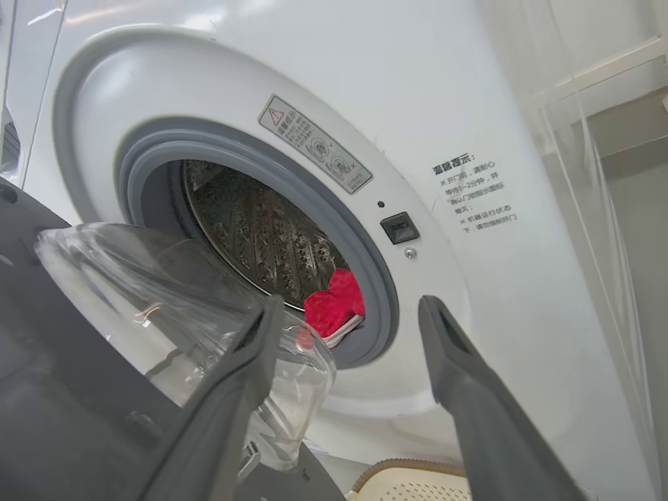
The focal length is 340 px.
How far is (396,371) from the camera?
381 millimetres

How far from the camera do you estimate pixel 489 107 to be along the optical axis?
15.3 cm

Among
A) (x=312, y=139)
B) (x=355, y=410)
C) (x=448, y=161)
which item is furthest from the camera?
(x=355, y=410)

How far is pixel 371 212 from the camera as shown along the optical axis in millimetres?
246

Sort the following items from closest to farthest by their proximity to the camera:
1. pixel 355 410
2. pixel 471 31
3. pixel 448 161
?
pixel 471 31 → pixel 448 161 → pixel 355 410

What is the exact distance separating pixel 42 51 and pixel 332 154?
0.240 m

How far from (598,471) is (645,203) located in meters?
0.590

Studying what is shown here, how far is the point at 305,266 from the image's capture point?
51.7 cm

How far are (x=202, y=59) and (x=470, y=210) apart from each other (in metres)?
0.187

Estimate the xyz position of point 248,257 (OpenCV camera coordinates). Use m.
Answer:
(-0.135, 0.012, 0.534)

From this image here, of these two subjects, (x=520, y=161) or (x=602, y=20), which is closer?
(x=520, y=161)

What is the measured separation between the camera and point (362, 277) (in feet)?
0.959

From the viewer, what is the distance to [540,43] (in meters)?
0.228

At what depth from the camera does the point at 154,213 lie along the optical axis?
0.401 metres

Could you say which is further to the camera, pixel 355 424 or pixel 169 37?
pixel 355 424

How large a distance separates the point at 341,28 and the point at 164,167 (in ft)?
0.986

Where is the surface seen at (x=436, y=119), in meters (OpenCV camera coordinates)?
(0.050, -0.065, 0.167)

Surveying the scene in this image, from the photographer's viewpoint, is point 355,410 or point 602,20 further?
point 602,20

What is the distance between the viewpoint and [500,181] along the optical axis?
173 millimetres

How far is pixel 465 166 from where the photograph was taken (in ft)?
0.578

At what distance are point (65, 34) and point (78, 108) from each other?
82 mm

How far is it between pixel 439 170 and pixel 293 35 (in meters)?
0.101

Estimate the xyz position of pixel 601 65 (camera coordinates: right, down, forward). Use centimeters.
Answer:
(61.3, -42.4, 74.7)
